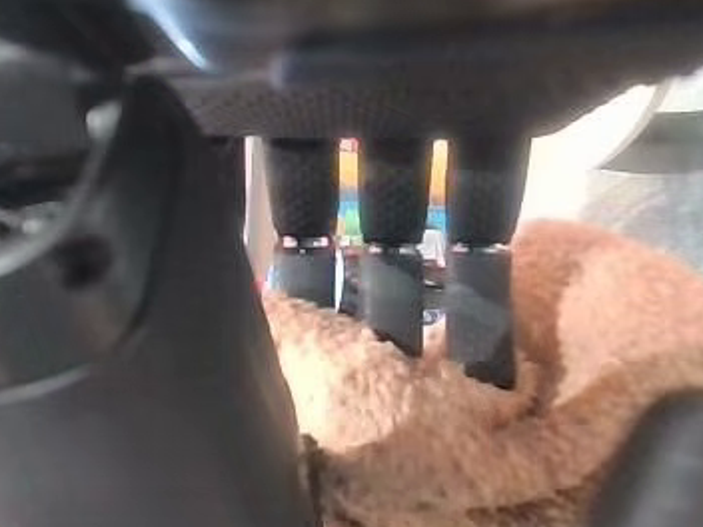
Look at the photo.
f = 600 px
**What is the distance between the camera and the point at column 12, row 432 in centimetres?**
5.3 cm.

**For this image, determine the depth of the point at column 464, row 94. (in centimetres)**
6.9 cm.

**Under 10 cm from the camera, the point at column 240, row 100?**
Yes.

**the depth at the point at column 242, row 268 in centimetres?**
6.2 cm.

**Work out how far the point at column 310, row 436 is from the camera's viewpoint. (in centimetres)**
9.6 cm.

